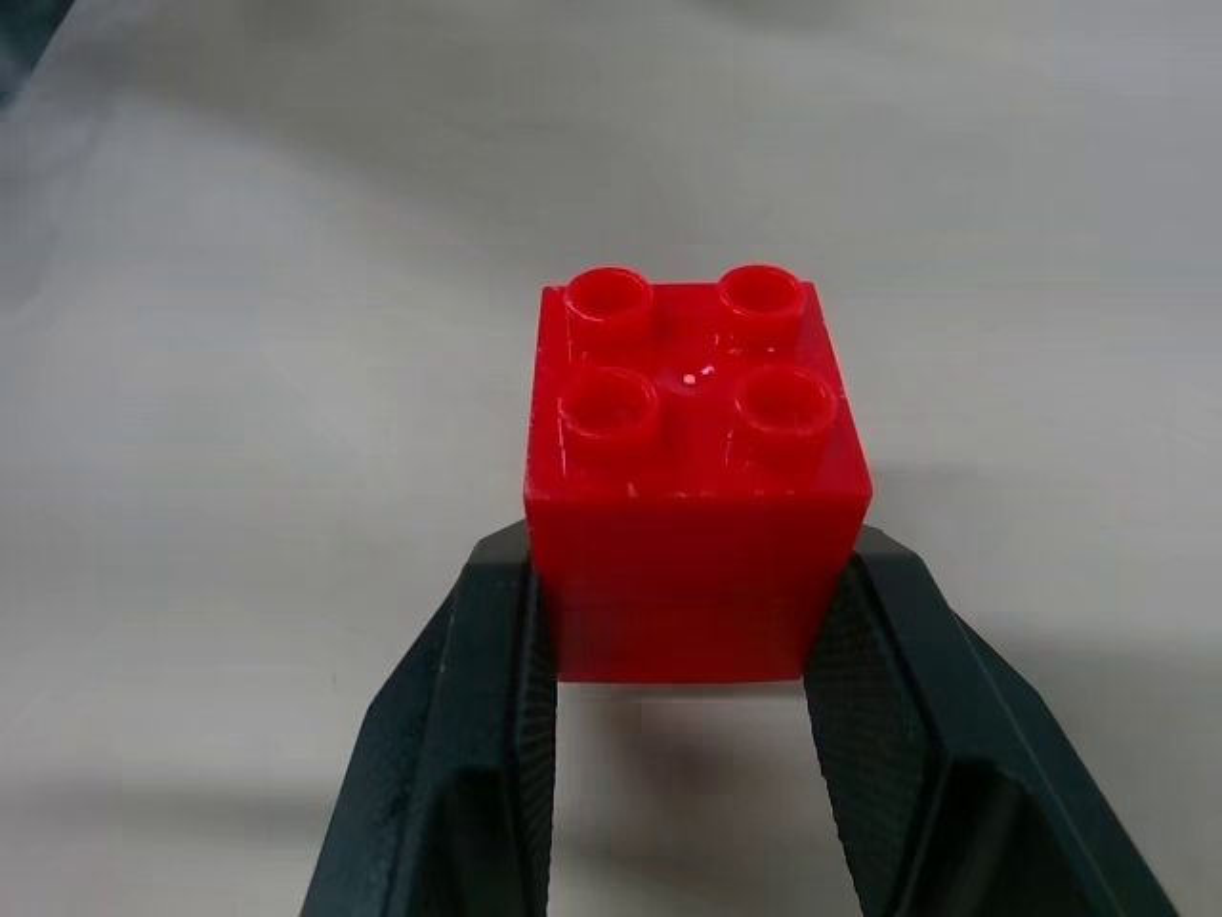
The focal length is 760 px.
[INFO] required jaw opening for the small red studded plastic cube: 3 cm
[INFO] longest extent of the small red studded plastic cube: 5 cm
